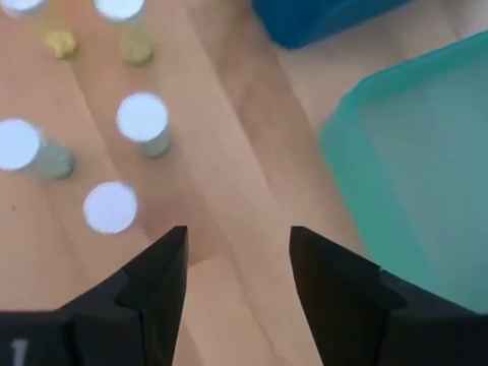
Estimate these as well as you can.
Would denying that the white cap at (111, 201) is to the right of the small pale bottle at (20, 151) be a mistake?
Yes
Which horizontal direction in the camera image points from the white cap at (111, 201) toward the small pale bottle at (20, 151): left or right?
Left
